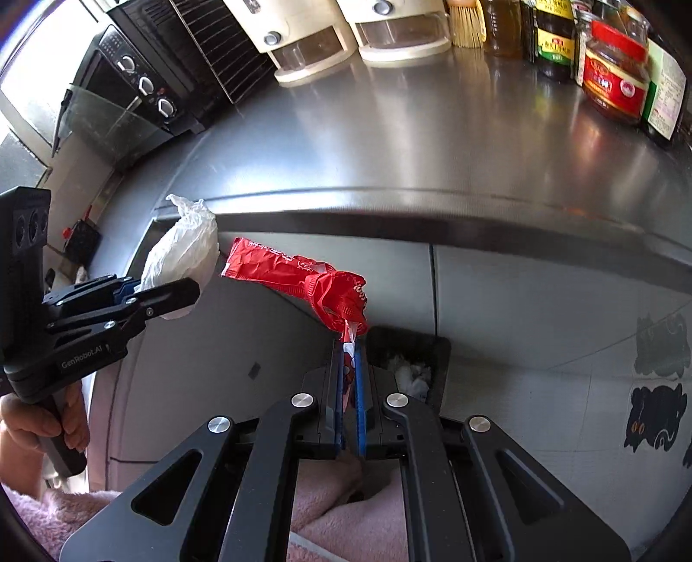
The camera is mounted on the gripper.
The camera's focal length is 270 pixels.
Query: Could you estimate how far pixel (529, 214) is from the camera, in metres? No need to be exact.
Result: 0.13 m
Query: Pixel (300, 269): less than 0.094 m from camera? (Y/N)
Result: N
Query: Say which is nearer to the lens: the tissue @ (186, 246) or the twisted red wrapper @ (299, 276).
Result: The twisted red wrapper
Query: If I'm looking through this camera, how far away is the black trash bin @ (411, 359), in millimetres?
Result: 698 mm
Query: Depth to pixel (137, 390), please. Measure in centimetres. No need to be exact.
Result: 31 cm
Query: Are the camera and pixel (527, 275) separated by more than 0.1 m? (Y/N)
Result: Y
